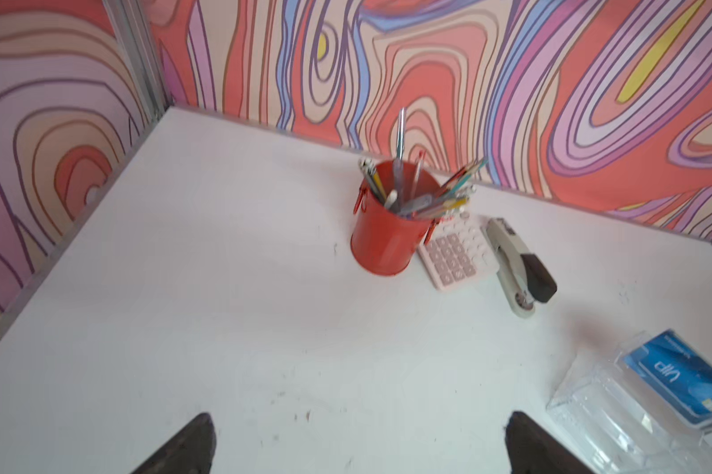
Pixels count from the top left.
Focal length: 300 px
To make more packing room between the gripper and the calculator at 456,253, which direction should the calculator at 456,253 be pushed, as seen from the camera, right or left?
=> Right.
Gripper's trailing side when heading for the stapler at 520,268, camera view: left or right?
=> Left.
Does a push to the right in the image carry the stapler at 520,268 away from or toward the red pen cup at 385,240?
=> Away from.
